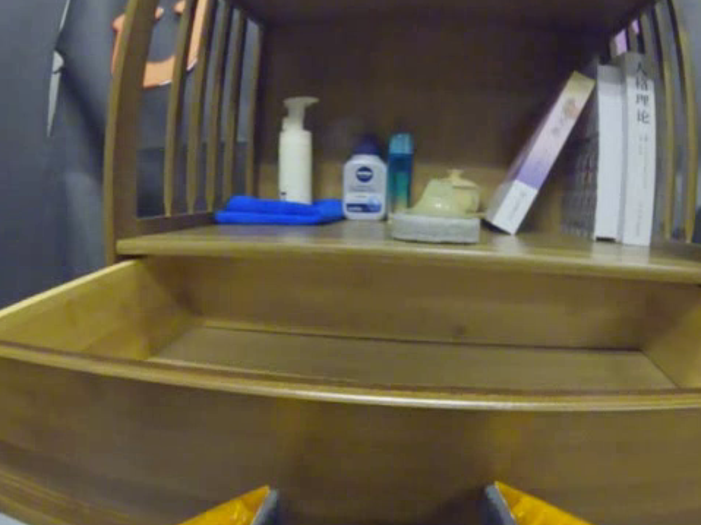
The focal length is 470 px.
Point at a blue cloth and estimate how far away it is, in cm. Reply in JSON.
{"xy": [275, 212], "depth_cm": 55.4}
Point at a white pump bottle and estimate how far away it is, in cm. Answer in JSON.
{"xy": [297, 151], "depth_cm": 60.1}
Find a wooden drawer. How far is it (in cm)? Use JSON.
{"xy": [398, 446], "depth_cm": 13.1}
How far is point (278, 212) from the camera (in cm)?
55.4
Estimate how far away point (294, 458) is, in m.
0.135
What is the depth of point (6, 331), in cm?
20.7
